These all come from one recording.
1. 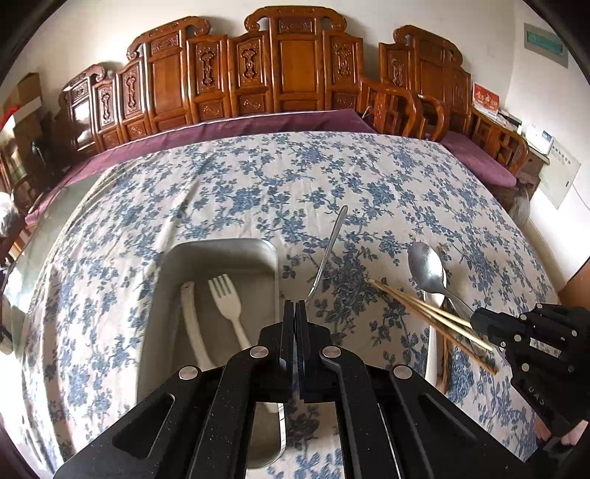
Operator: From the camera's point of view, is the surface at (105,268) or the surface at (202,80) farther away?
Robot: surface at (202,80)
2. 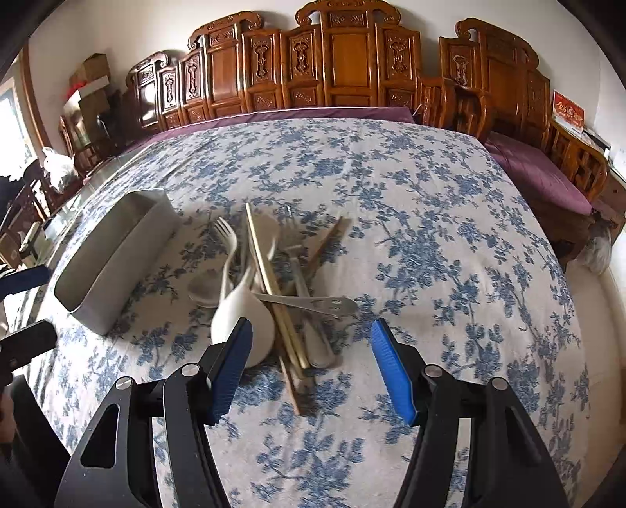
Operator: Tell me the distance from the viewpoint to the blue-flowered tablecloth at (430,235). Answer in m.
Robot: 0.249
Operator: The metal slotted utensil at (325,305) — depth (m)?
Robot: 0.205
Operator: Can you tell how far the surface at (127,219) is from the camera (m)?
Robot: 0.309
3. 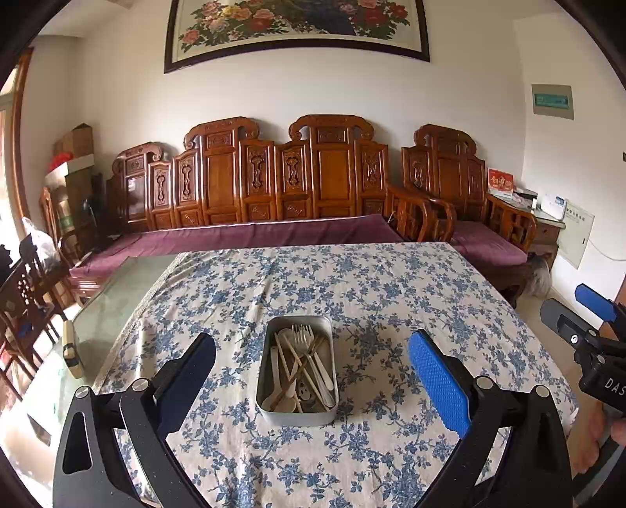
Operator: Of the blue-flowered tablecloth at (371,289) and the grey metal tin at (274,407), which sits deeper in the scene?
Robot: blue-flowered tablecloth
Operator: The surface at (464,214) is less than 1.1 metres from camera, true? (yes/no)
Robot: no
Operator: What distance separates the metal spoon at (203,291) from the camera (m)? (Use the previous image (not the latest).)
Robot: 0.228
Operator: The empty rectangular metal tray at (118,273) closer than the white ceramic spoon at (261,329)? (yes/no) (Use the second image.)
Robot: no
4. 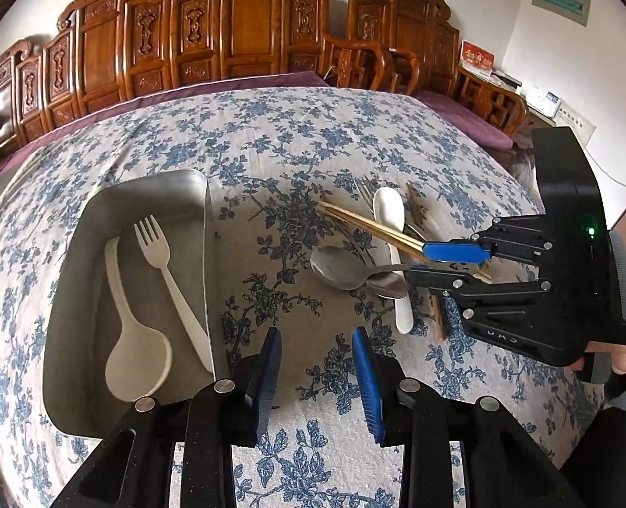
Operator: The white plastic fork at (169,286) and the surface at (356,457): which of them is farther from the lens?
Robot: white plastic fork at (169,286)
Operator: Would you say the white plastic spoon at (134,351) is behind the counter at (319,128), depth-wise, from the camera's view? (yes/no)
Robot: no
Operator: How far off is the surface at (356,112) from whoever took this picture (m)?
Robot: 0.478
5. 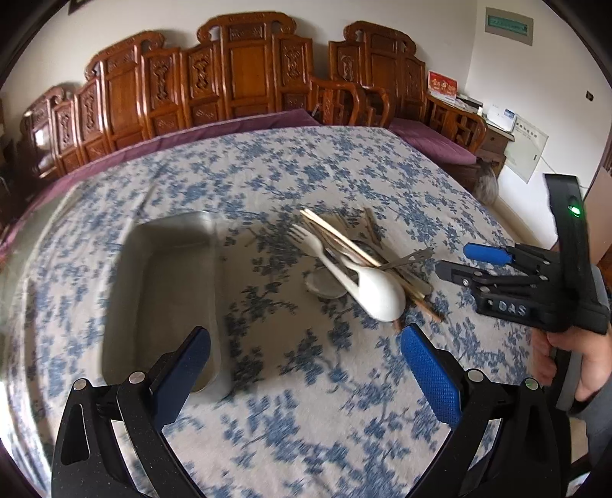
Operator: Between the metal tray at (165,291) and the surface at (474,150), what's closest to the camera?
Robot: metal tray at (165,291)
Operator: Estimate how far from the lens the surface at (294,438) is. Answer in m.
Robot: 0.161
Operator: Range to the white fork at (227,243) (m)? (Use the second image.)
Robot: 0.267
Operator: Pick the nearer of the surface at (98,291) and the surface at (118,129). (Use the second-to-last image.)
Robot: surface at (98,291)
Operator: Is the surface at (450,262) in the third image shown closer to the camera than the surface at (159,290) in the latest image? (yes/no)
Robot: no
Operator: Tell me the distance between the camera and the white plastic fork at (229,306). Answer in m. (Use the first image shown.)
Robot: 0.227
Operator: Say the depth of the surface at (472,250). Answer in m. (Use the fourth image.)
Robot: 0.184
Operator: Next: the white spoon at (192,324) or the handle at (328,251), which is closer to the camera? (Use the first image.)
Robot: white spoon
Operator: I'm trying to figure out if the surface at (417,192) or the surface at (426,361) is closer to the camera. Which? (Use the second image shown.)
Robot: surface at (426,361)
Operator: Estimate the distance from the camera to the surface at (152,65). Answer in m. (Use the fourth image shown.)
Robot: 0.797
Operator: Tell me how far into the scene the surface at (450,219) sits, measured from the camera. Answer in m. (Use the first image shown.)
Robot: 0.332
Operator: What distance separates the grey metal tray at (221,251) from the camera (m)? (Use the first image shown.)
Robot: 0.238
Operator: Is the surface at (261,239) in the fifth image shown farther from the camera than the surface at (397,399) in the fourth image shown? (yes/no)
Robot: yes
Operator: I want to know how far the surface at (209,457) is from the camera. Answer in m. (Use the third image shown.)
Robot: 0.254
